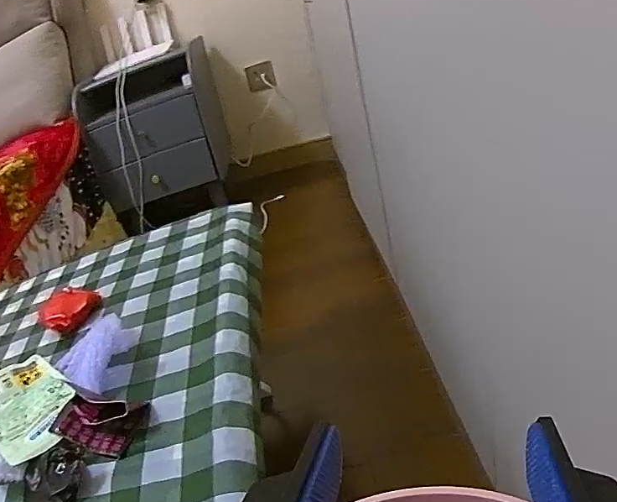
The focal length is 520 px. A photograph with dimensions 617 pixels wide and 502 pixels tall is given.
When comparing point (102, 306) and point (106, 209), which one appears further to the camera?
point (106, 209)

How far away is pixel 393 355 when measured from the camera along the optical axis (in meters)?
0.84

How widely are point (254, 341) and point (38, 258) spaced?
71.0 centimetres

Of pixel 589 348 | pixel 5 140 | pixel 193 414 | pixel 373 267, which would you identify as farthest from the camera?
pixel 5 140

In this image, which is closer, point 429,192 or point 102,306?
point 429,192

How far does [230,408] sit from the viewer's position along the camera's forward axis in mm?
365

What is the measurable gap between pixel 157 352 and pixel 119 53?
135.2cm

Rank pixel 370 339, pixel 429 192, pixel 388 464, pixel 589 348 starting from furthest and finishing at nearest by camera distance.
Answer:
pixel 370 339 → pixel 388 464 → pixel 429 192 → pixel 589 348

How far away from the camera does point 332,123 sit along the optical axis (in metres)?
1.46

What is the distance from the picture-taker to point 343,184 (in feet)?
4.95

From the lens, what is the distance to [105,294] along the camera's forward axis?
0.59 metres

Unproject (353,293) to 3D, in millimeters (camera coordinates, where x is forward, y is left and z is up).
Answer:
(1039, -91, -85)

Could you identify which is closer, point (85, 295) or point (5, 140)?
point (85, 295)

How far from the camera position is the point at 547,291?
25.6 centimetres

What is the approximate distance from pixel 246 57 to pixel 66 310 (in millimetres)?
1223

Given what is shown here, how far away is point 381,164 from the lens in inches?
28.94

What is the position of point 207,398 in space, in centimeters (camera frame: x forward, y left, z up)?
(38.3, 8.1, -11.0)

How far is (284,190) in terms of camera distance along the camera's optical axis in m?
1.60

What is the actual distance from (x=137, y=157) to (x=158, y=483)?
3.638 ft

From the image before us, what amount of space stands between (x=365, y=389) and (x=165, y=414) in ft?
1.56

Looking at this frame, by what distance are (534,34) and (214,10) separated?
149.6 centimetres

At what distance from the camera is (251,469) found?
0.32 m

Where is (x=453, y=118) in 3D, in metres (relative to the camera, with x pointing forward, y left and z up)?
(0.340, -0.097, 0.093)
